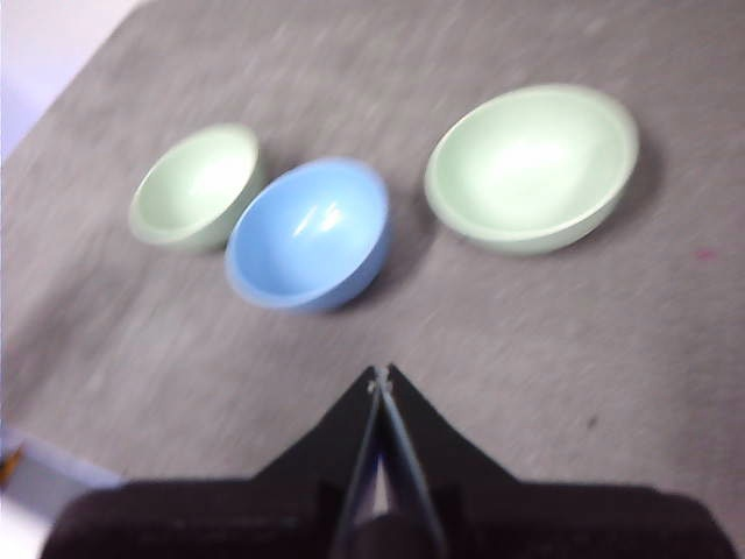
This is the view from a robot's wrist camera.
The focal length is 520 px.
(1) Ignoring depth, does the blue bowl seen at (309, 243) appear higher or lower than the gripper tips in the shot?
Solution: Higher.
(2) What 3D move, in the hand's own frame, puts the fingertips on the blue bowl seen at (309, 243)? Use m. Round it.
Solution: 0.06 metres left / 0.07 metres down / 0.34 metres forward.
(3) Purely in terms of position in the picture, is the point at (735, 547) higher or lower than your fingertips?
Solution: Lower.
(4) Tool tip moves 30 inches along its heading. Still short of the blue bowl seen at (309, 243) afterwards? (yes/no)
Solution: No.
